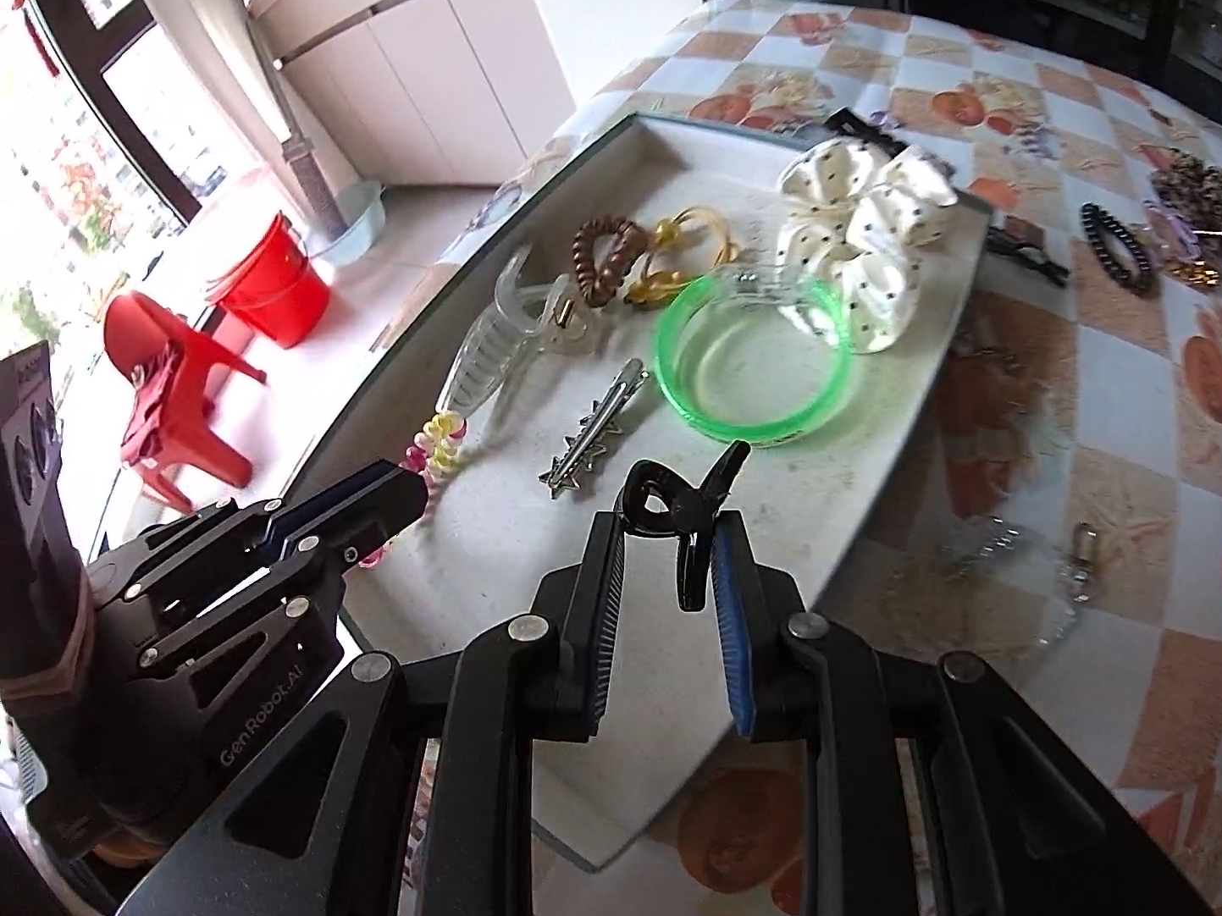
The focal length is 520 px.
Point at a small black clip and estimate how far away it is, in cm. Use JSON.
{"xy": [688, 514], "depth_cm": 11.8}
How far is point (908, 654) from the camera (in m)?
0.148
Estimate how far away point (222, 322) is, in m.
1.254
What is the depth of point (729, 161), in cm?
26.4
